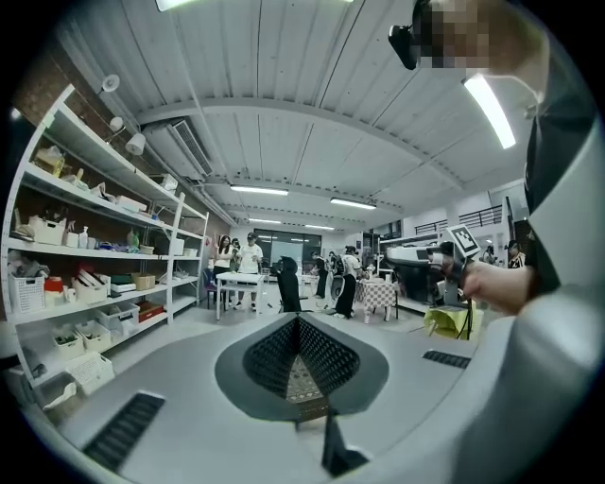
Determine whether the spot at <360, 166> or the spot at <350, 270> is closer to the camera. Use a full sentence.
Between the spot at <350, 270> and the spot at <360, 166>, the nearer to the camera turns out to be the spot at <360, 166>.
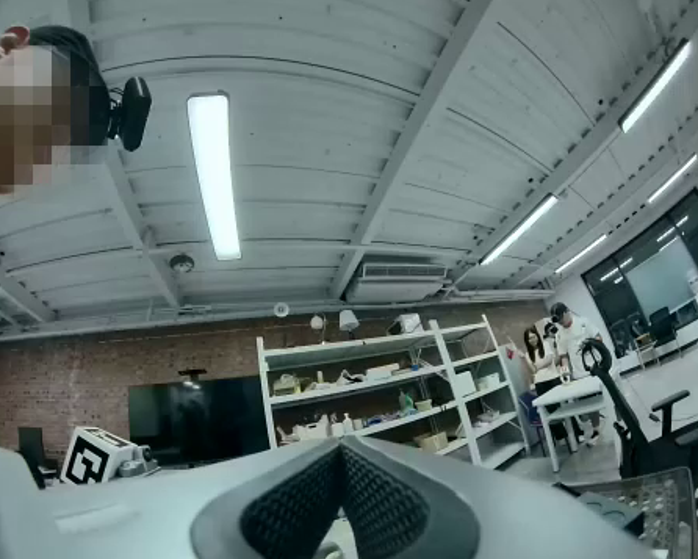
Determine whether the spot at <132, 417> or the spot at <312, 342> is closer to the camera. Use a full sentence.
Between the spot at <312, 342> and the spot at <132, 417>, the nearer to the camera turns out to be the spot at <132, 417>.
